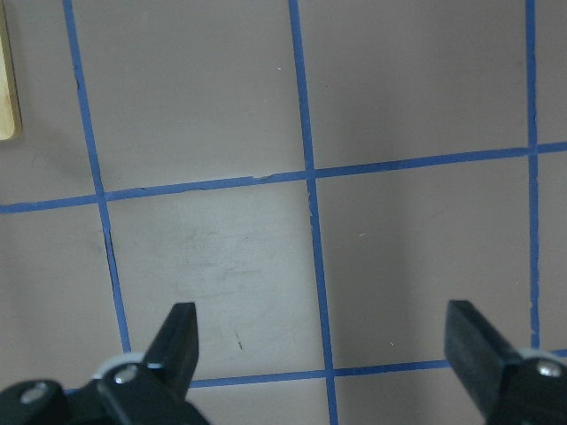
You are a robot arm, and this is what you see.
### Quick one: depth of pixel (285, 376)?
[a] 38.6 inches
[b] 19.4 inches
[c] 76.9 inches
b

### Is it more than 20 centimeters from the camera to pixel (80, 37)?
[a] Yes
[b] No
a

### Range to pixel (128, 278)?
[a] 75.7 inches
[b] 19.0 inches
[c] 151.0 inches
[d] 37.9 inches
b

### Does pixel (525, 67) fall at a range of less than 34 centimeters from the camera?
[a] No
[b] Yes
a

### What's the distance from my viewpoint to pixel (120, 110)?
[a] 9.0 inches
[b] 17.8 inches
b

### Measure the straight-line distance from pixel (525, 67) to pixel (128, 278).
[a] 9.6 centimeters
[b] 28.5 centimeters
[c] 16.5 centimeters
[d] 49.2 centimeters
d

